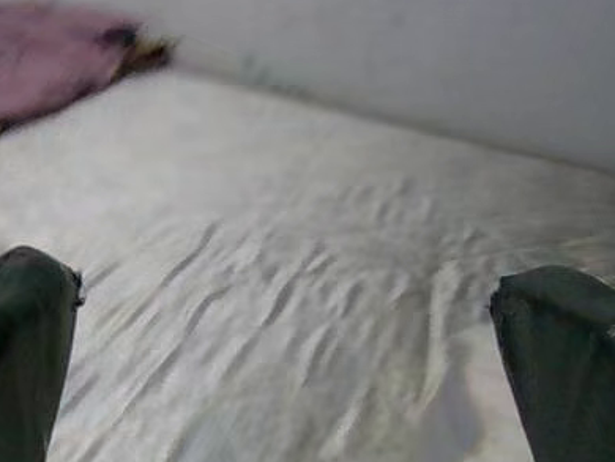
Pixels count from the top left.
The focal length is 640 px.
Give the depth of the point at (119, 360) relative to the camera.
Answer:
About 0.667 m
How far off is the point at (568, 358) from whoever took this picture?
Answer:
About 0.084 m
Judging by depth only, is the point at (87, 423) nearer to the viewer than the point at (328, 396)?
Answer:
Yes
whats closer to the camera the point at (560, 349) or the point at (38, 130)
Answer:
The point at (560, 349)
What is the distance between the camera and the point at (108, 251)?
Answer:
About 0.832 m
